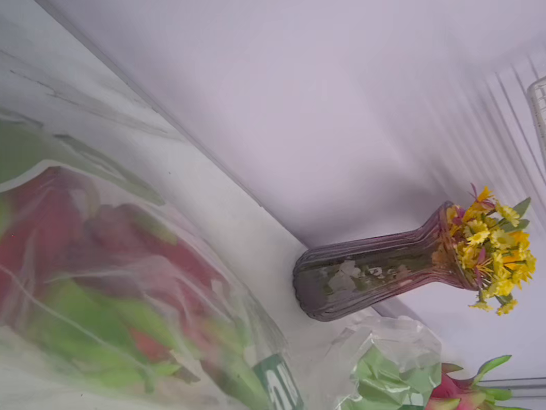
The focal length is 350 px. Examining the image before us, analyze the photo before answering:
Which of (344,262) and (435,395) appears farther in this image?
(435,395)

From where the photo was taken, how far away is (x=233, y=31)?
372 mm

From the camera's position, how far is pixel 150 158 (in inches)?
15.45

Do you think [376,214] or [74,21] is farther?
[376,214]

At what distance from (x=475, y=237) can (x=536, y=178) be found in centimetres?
13.3

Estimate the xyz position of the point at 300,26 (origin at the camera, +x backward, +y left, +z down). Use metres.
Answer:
(-0.357, -0.026, -0.161)

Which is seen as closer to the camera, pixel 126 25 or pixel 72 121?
pixel 72 121

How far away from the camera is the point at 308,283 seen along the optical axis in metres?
0.47

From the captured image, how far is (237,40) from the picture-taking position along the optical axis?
376 millimetres

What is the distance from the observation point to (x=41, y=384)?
245mm

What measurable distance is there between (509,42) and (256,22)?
0.759 ft

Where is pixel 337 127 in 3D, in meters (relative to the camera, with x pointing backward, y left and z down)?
(-0.424, -0.074, -0.084)

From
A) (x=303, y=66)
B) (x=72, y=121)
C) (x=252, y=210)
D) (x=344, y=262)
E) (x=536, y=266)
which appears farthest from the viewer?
(x=536, y=266)

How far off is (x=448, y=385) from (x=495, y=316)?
19.7cm

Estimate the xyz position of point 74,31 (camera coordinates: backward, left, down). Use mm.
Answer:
(-396, 222, -180)

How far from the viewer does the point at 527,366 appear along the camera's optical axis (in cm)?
72.6

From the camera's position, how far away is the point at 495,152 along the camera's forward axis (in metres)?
0.41

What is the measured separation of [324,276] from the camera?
45.9cm

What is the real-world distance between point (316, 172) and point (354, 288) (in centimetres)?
15.1

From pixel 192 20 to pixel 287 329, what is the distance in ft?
1.17

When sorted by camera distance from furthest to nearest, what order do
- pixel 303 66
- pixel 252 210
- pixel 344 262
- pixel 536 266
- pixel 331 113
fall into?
pixel 536 266 > pixel 252 210 > pixel 344 262 > pixel 331 113 > pixel 303 66

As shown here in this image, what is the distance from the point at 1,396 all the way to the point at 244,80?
1.148ft

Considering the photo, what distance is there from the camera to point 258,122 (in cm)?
43.9
